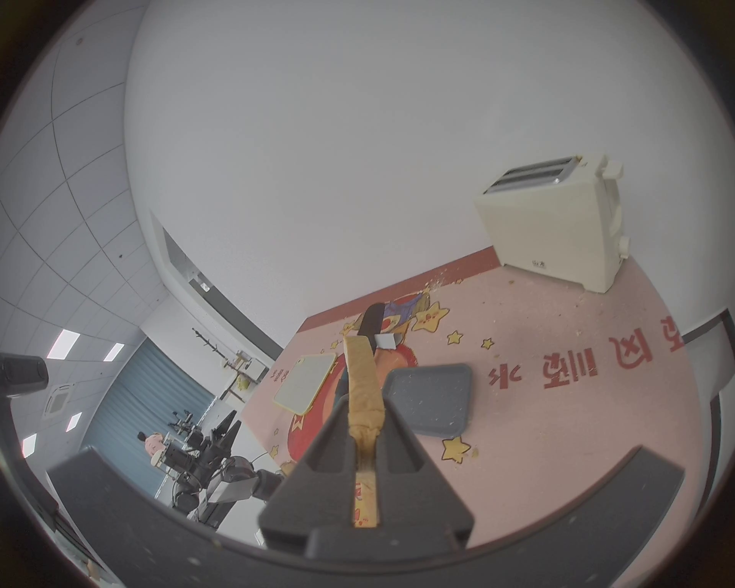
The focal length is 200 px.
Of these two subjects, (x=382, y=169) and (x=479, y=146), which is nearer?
(x=479, y=146)

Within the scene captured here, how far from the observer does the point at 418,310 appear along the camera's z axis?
46.2 centimetres

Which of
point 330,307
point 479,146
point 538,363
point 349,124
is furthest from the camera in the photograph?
point 330,307

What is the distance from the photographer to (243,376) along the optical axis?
3200mm

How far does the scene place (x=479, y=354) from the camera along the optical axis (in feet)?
0.885

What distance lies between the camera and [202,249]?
103.9 centimetres

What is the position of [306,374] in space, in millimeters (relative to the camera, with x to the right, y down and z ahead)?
(-188, 254, 578)

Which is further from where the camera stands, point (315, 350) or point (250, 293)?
point (250, 293)

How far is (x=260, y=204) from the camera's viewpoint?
2.073 ft

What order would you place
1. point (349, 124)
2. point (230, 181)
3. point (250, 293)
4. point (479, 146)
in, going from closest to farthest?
1. point (479, 146)
2. point (349, 124)
3. point (230, 181)
4. point (250, 293)

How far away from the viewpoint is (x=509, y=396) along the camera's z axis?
0.195 meters

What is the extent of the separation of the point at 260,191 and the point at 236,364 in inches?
143.98

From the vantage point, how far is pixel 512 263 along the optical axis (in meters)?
0.323

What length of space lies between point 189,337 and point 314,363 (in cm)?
490.3

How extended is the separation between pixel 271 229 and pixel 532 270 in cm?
80.6

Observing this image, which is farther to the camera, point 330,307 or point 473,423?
point 330,307

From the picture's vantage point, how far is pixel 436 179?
15.38 inches

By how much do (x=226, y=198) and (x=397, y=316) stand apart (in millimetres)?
811

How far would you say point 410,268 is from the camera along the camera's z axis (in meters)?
0.588

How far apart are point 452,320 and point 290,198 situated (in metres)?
0.582

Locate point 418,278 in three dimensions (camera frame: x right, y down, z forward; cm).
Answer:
(15.2, -4.4, 57.2)

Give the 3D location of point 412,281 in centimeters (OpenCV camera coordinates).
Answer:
(13.7, -3.5, 58.4)

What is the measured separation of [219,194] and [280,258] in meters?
0.386
